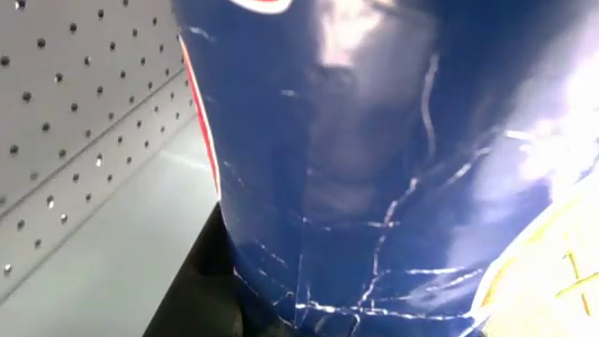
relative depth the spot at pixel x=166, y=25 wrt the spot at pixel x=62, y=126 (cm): 6.3
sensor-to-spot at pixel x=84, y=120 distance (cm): 27.3
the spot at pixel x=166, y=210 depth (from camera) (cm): 30.5
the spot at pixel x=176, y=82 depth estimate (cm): 35.6
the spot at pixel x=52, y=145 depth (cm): 25.5
